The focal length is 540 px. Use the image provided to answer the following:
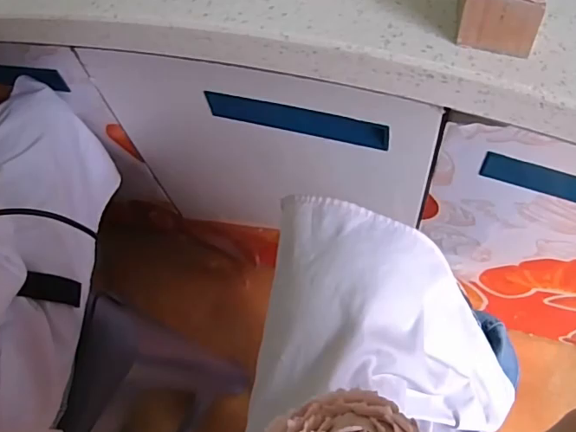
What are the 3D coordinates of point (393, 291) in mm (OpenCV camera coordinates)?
(81, 57, 403)

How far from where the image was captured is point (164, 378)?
2.540 ft

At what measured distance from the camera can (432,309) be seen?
449 millimetres

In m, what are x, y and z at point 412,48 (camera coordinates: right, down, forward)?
(0.080, -0.111, 0.330)

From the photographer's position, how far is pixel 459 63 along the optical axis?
323 millimetres

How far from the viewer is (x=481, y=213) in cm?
65.0

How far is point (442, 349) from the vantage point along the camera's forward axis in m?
0.475

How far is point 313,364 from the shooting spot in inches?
15.26

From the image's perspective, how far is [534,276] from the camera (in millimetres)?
758

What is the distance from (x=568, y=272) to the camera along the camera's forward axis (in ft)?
2.346

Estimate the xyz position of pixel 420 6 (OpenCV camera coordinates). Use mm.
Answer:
(91, -149, 348)

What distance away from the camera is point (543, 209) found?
58.7cm
